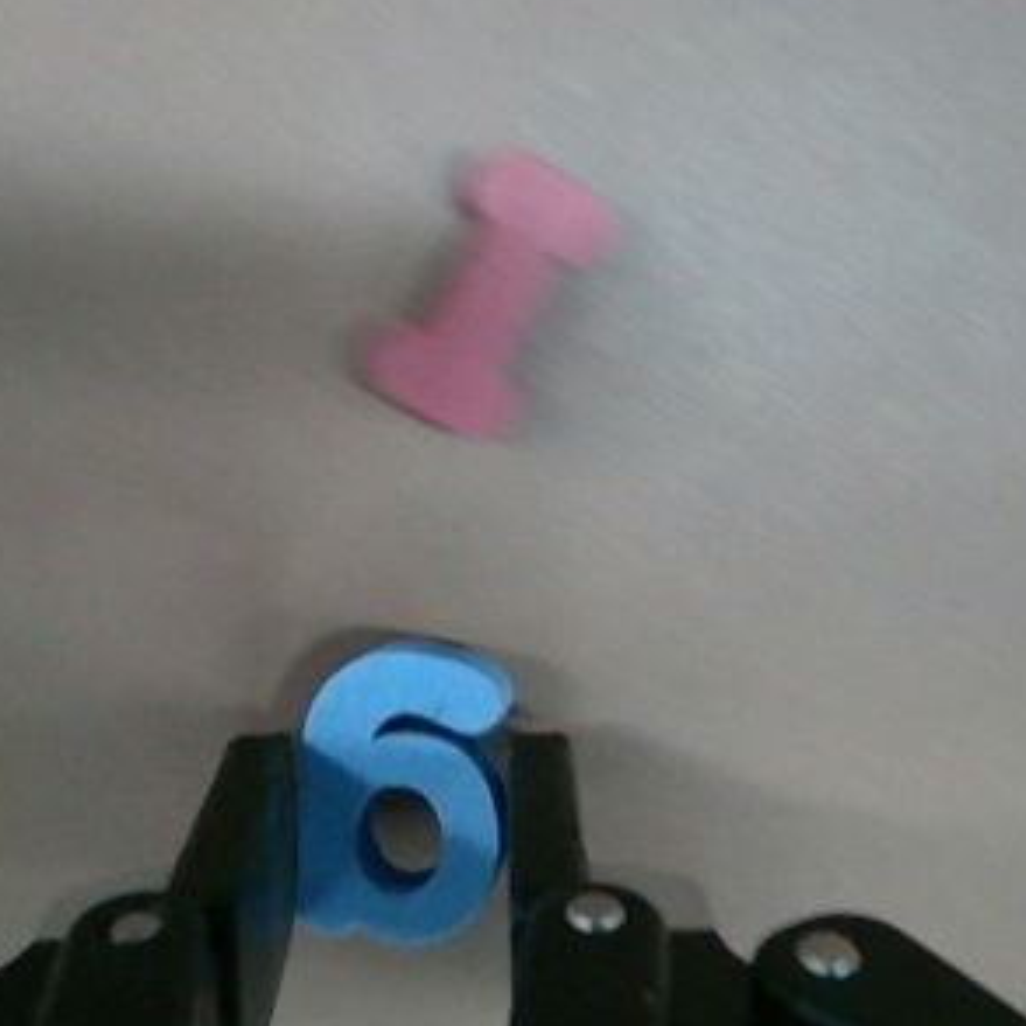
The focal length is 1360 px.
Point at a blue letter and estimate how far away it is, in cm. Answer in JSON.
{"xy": [404, 789], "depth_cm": 16.4}
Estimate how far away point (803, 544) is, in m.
0.17
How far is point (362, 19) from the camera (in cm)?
16.0
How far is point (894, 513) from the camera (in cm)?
16.7
